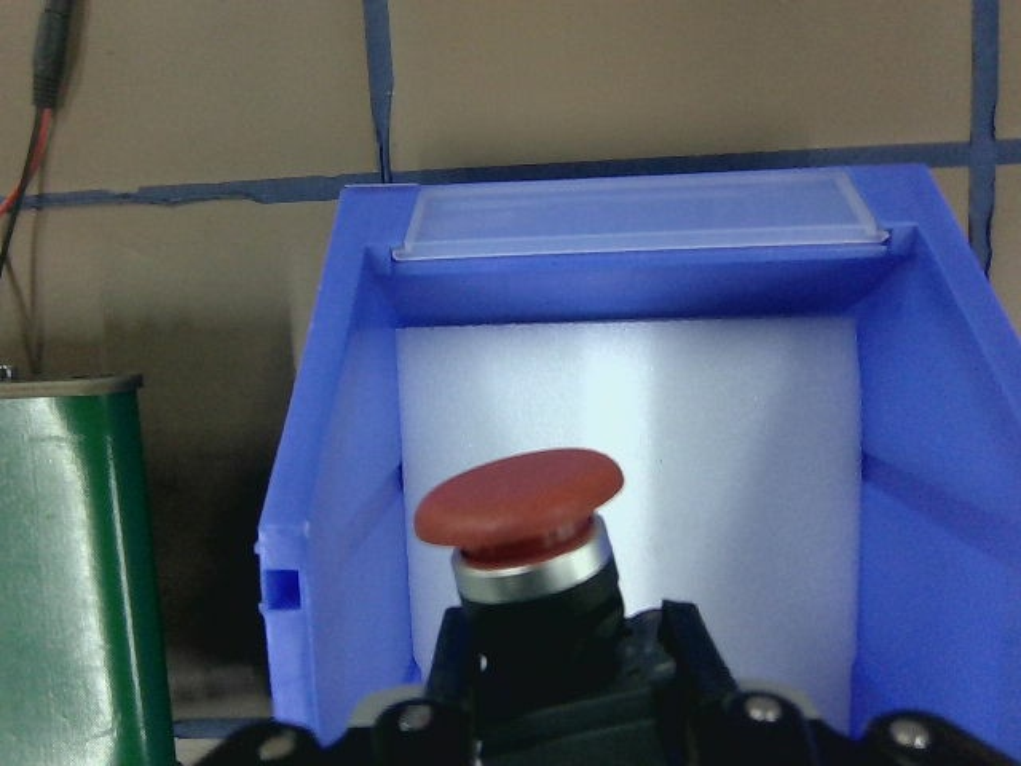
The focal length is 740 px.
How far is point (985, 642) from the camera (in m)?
0.205
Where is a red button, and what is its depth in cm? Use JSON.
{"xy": [519, 509], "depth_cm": 13.6}
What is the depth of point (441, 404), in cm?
28.1
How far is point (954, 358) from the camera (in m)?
0.215
